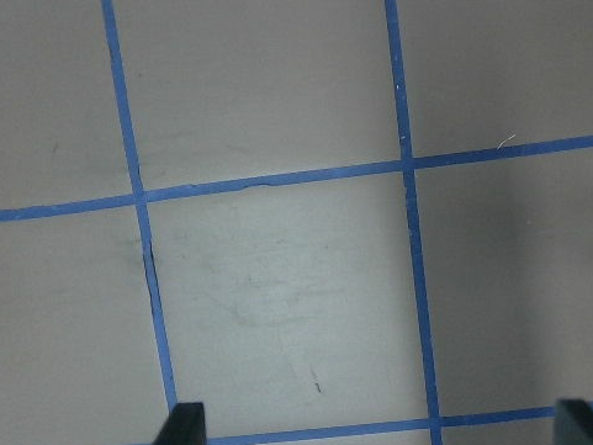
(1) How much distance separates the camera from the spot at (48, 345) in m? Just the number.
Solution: 0.553
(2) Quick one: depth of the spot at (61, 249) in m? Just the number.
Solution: 0.537
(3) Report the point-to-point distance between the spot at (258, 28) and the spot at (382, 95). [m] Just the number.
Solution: 0.121
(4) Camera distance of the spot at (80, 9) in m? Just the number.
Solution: 0.501
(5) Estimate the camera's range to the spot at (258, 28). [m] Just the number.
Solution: 0.485
